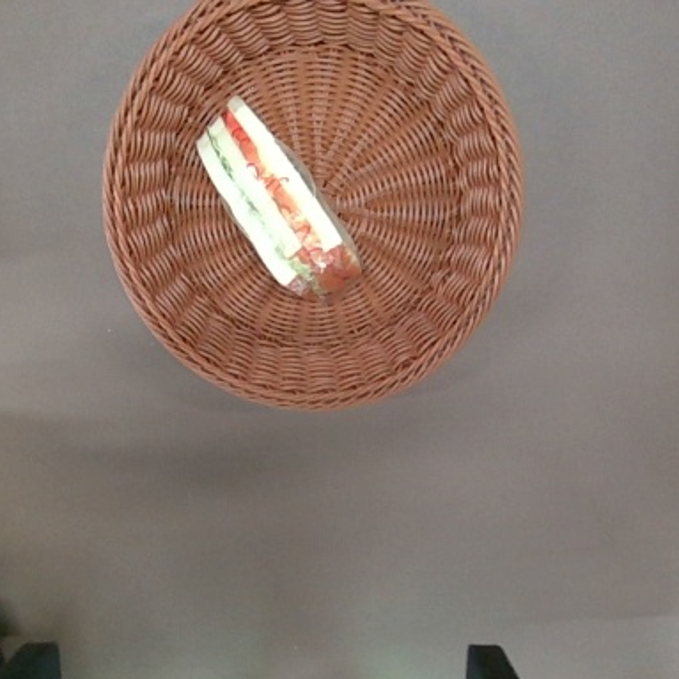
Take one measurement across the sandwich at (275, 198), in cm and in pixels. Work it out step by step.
Real size ~ 5.3 cm
Edges: (238, 224), (307, 177)
Apparent size = sqrt((307 - 238)**2 + (224 - 177)**2) = 83 px
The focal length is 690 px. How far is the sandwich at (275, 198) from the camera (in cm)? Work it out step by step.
Distance = focal length * real size / apparent size = 690 * 5.3 / 83 = 44.1 cm
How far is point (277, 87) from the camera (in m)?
0.485
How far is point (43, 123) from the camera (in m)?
0.505
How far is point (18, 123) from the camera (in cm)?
50.5
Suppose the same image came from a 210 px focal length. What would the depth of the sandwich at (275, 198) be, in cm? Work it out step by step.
Distance = focal length * real size / apparent size = 210 * 5.3 / 83 = 13.4 cm
